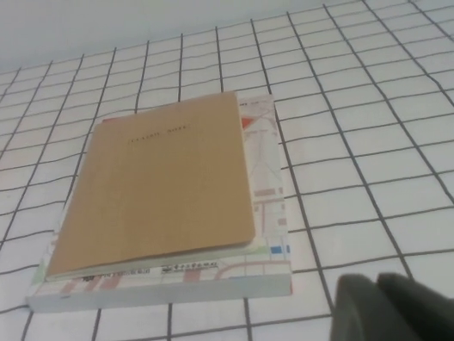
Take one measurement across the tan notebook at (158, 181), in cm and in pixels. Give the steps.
Real size ≈ 13.9 cm
Opposite edges: (72, 197), (245, 167)
Apparent size = √((245 - 72)² + (197 - 167)²) = 176 px
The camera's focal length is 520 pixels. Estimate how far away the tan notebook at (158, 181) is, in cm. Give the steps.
Distance = focal length × real size / apparent size = 520 × 13.9 / 176 = 41.1 cm
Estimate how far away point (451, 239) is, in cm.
32.0
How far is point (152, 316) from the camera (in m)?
0.326
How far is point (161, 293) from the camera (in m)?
0.327
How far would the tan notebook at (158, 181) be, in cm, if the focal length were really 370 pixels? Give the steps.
Distance = focal length × real size / apparent size = 370 × 13.9 / 176 = 29.2 cm
